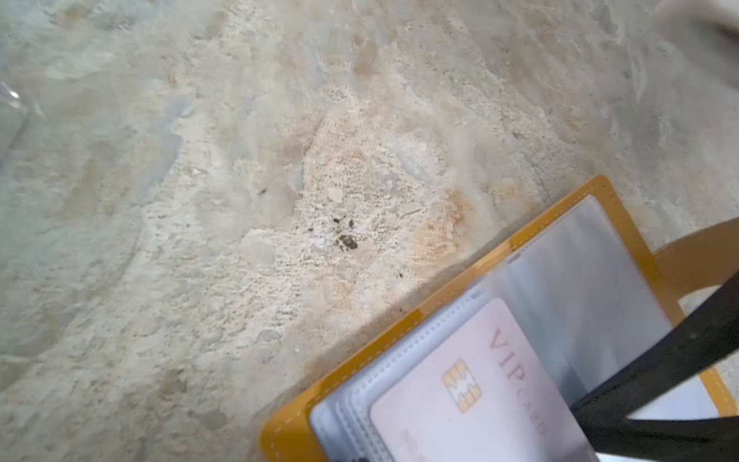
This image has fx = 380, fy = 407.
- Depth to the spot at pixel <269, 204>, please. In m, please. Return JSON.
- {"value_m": 0.113}
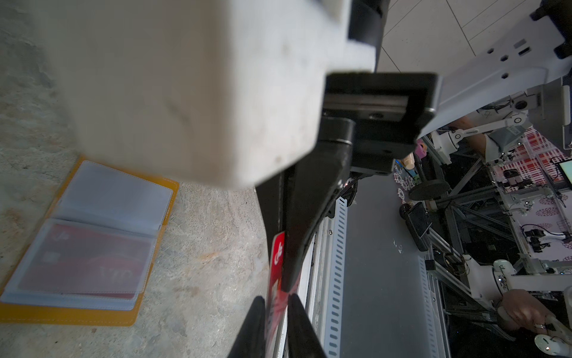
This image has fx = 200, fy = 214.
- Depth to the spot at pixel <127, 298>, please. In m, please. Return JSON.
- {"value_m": 0.207}
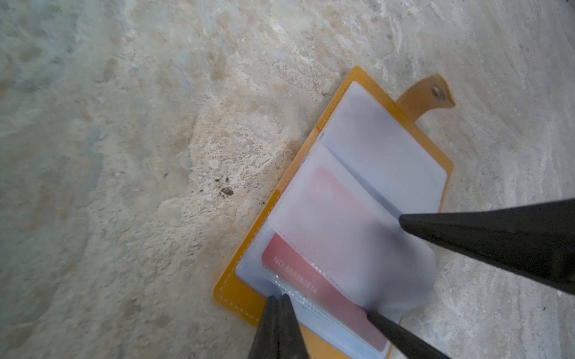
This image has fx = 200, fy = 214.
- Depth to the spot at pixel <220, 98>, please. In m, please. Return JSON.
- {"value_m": 0.111}
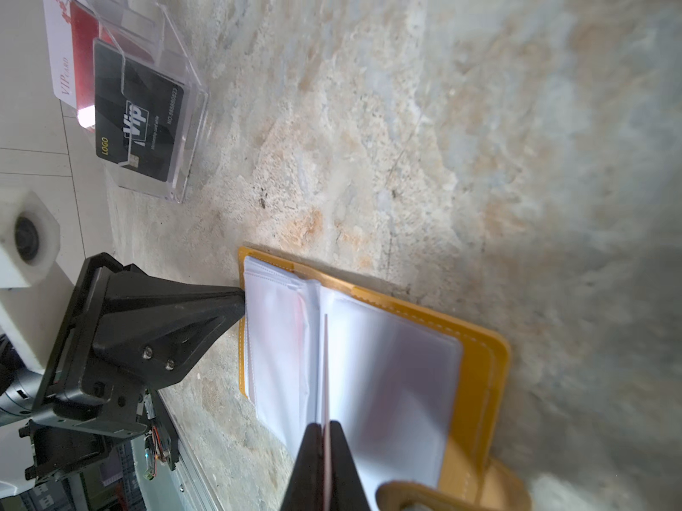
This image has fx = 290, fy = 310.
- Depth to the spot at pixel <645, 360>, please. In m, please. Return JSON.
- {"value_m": 0.071}
